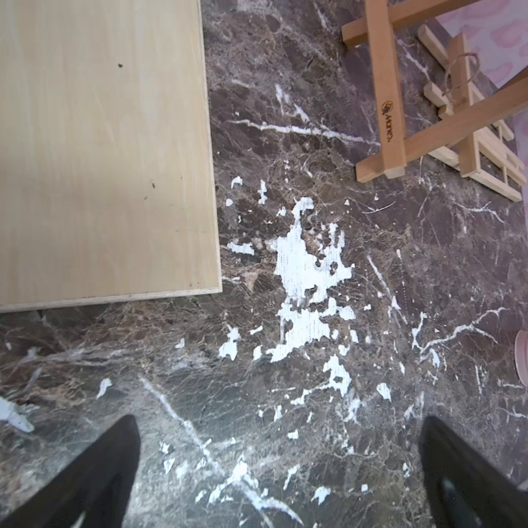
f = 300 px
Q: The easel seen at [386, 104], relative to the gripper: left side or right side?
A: My answer: right.
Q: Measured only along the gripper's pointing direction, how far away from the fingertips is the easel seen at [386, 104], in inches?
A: Approximately 10.1 inches.
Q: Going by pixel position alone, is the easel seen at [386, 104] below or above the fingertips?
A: The easel seen at [386, 104] appears above the fingertips in the frame.
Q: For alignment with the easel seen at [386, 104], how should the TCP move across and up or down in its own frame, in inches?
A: It's 4.1 inches right and 3.4 inches up.
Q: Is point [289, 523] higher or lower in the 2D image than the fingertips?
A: In the 2D image, point [289, 523] appears lower than the fingertips.
